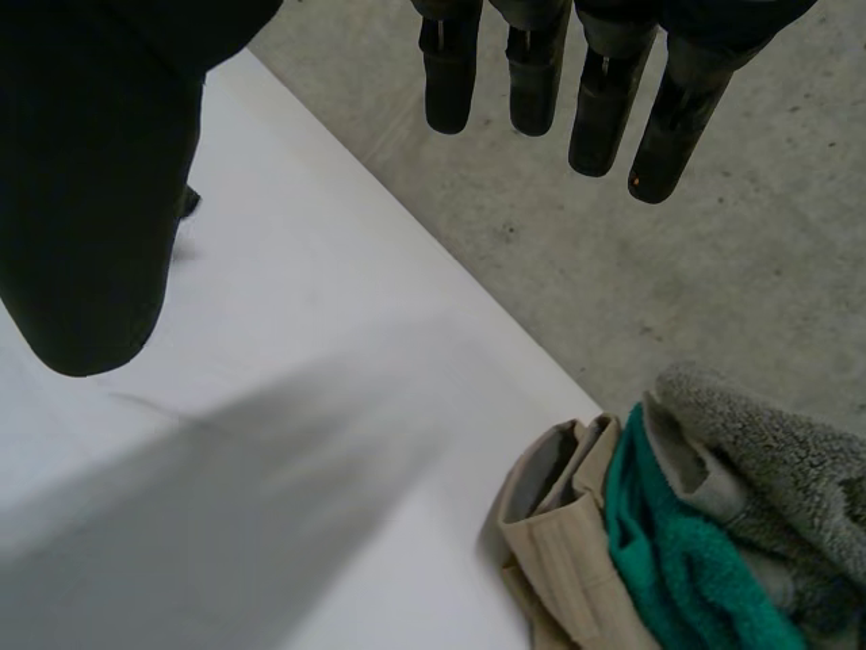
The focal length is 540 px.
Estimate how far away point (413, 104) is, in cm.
68.5
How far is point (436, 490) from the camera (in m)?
0.310
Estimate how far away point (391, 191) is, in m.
0.716
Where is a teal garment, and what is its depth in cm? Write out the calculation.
Location: (696, 595)
Edges: (629, 590), (718, 528)
Size in the image = √((718 - 629)² + (590 - 528)²) = 108 px
Physical size ≈ 4.9 cm
Distance from the camera = focal length × physical size / size in the image = 540 × 4.9 / 108 = 24.5 cm
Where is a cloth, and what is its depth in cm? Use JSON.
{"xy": [563, 581], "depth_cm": 24.9}
